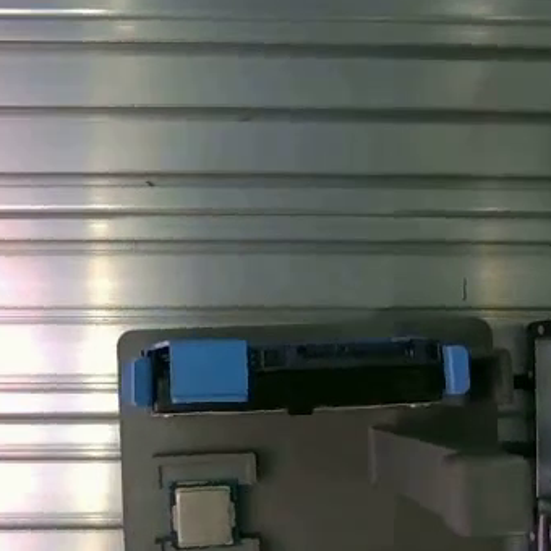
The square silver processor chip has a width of 3.4 cm.
